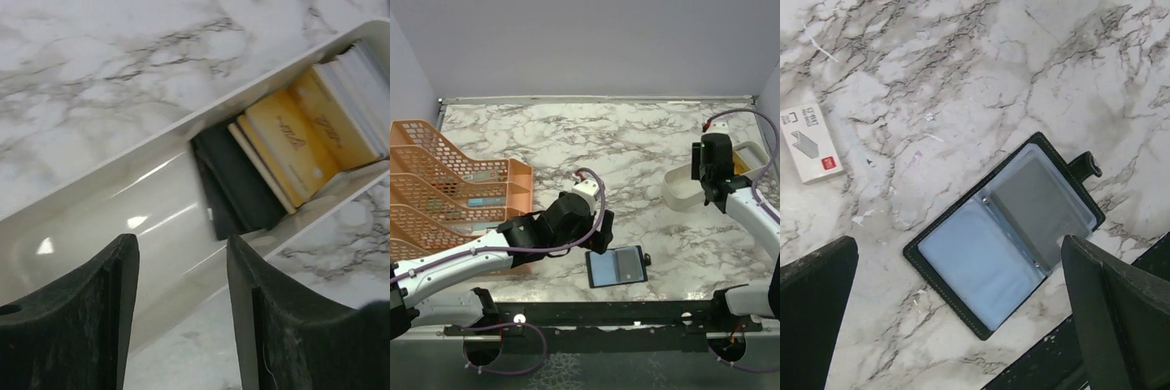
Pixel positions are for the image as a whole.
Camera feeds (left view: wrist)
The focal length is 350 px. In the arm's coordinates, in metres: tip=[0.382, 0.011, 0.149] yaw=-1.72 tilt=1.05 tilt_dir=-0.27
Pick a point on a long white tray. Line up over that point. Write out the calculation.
Long white tray: at (91, 211)
Going straight down, the gripper lands at: (154, 249)
Gap right in the image ≈ -0.049 m
Gap up in the image ≈ 0.028 m
Image right, in the arm's axes = (cos(yaw), sin(yaw)) = (cos(-1.72), sin(-1.72)) = (-0.149, -0.989)
Image up, in the arm's axes = (-sin(yaw), cos(yaw)) = (0.989, -0.149)
Move = gap right × image right + gap up × image up = -0.049 × (-0.149, -0.989) + 0.028 × (0.989, -0.149) = (0.035, 0.044) m
Goal = tip + move = (0.382, 0.011) + (0.035, 0.044) = (0.417, 0.055) m
Length of the move = √(0.035² + 0.044²) = 0.056 m
Already lined up (within 0.02 m)? 0.056 ≥ 0.02, so no
